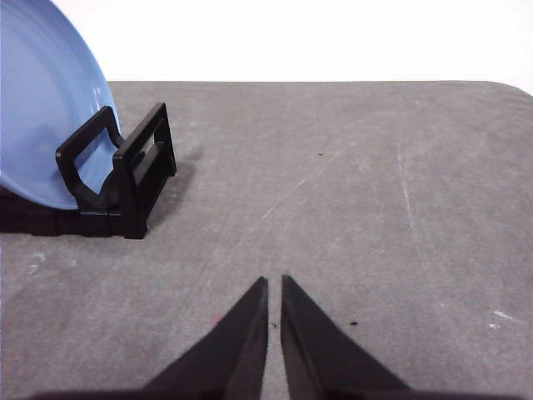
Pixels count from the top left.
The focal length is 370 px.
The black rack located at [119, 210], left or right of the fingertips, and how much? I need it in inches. 5.1 inches left or so.
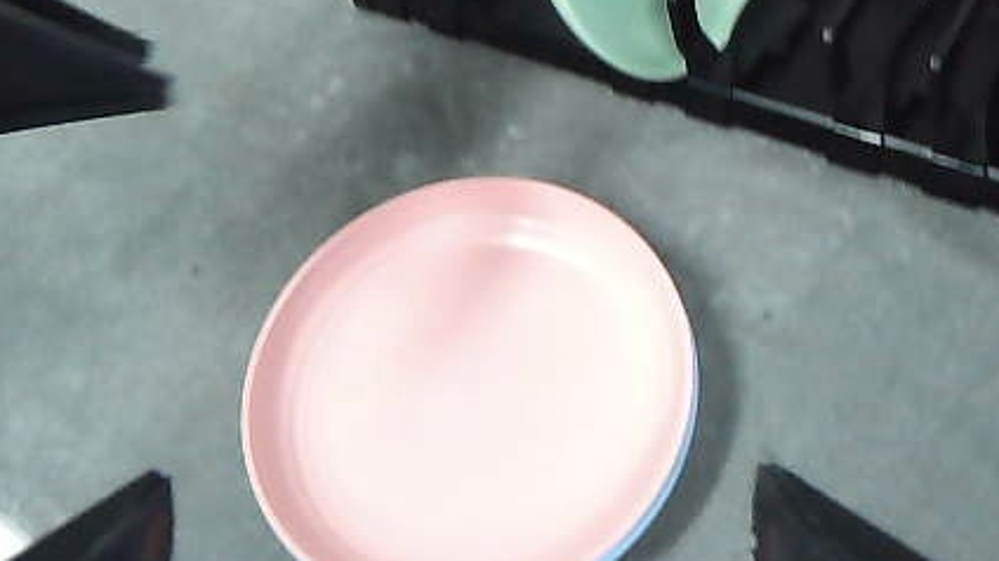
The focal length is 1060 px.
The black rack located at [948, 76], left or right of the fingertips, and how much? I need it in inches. 7.9 inches right or so.
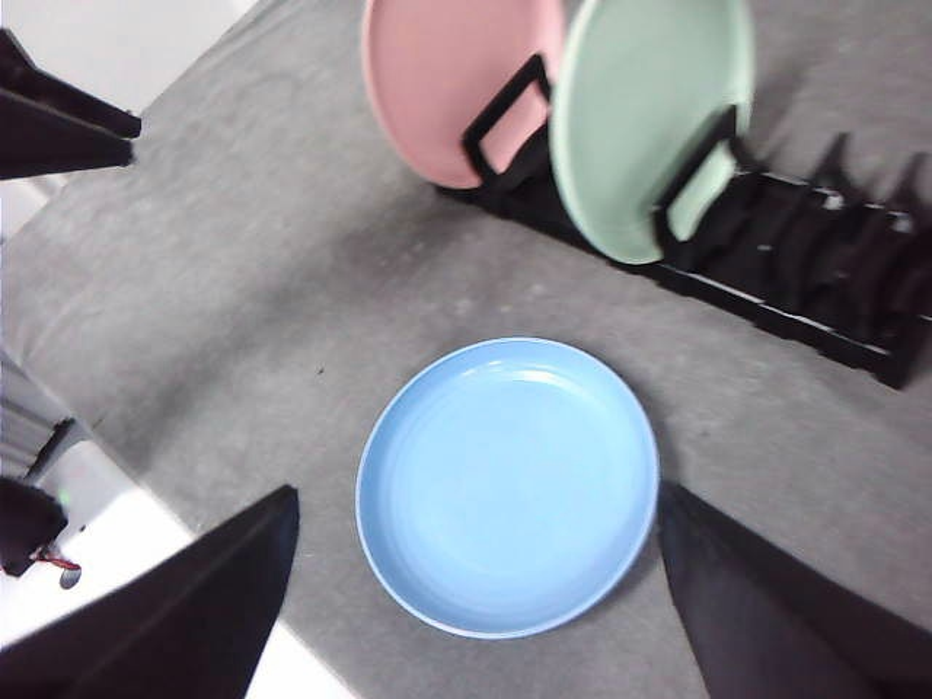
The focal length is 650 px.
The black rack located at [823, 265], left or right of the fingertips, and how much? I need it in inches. 8.9 inches right or so.
